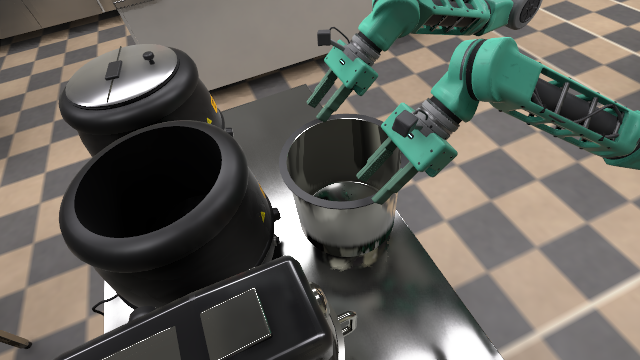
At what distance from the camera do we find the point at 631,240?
160.6 centimetres

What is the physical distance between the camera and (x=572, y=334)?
1.377 meters

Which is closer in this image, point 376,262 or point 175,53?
point 376,262

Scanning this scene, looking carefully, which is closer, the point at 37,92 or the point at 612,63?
the point at 612,63

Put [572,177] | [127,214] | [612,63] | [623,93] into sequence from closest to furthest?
[127,214] < [572,177] < [623,93] < [612,63]

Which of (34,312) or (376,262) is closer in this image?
(376,262)

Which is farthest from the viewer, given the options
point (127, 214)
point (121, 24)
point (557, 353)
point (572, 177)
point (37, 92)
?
point (121, 24)

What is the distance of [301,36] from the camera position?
8.159ft

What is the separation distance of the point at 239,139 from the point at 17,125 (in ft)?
8.917

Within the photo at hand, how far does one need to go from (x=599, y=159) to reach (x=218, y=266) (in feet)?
7.369

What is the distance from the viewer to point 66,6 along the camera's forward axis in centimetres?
345.4

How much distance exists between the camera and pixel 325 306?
400 millimetres

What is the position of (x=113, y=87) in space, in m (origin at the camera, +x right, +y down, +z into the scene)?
(-0.446, -0.200, 0.730)

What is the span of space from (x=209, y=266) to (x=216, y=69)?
2.145 m

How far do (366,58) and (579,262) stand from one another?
1.575 m

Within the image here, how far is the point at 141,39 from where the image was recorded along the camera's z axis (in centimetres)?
208.6

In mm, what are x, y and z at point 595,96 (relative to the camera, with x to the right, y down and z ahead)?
(389, -118, 477)

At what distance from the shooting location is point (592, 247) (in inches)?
63.08

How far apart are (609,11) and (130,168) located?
3.951m

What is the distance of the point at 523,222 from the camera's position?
1.720 m

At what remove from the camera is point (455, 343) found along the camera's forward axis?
0.631 m

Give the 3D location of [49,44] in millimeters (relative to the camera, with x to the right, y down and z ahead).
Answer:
(-2861, -1433, 3574)

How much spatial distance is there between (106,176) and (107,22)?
4132 mm
